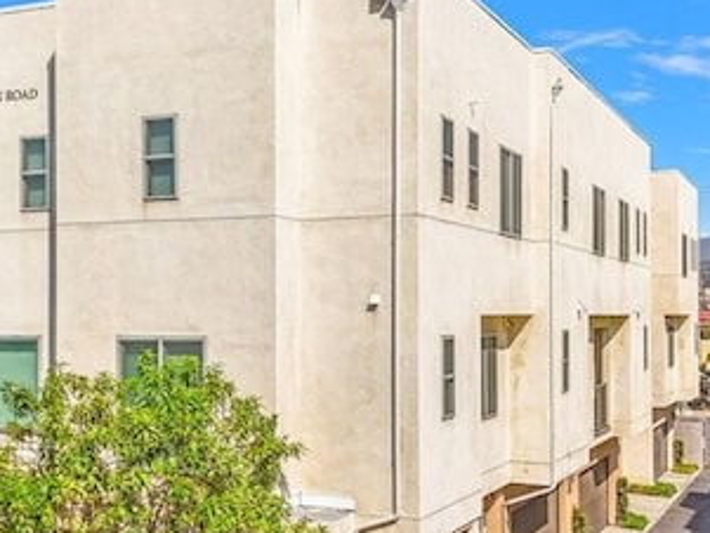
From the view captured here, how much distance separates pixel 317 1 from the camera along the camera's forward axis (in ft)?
51.6

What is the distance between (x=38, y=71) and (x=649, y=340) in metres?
23.3

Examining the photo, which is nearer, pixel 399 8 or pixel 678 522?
pixel 399 8

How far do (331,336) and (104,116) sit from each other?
479cm

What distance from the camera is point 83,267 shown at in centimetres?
1603

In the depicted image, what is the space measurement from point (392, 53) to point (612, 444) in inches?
703

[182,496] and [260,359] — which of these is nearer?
[182,496]

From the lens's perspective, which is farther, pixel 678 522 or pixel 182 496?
pixel 678 522

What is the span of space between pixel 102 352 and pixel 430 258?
513 centimetres

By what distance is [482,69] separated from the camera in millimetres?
18175

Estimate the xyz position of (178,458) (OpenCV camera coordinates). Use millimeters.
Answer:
(-1986, 2157, 11690)

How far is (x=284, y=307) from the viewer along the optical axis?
591 inches

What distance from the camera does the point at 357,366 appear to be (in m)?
15.1

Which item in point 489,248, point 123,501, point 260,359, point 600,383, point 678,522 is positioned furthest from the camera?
point 678,522

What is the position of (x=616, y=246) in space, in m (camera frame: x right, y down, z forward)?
(6.61, -0.49, 27.39)

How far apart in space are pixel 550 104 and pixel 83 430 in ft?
41.4

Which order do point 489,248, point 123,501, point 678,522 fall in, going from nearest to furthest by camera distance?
point 123,501 < point 489,248 < point 678,522

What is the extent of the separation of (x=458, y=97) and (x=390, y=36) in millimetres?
2107

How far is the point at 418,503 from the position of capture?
14.9 m

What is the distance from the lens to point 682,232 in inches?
1474

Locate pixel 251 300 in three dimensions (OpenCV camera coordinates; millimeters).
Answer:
(-1475, 485, 14946)

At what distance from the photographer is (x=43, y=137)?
1715 cm

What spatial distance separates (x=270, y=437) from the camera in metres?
12.7
